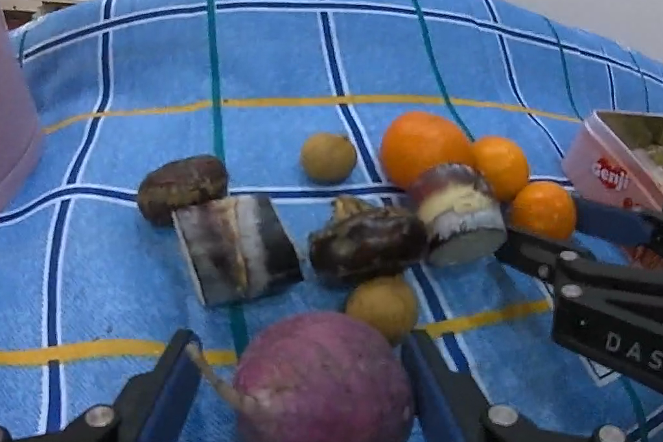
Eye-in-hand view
### At a 54 mm opening, is the small yellow-brown fruit @ (328,155) too wide for the gripper fingers? Write 1 for yes and 0 for no.
0

### Considering only the image's vertical axis, to reach the blue checked cloth @ (62,302), which way does the small yellow-brown fruit @ (328,155) need to move?
down

### The small yellow-brown fruit @ (328,155) is where the blue checked cloth @ (62,302) has to end up. Which way does it move, left or right?
right

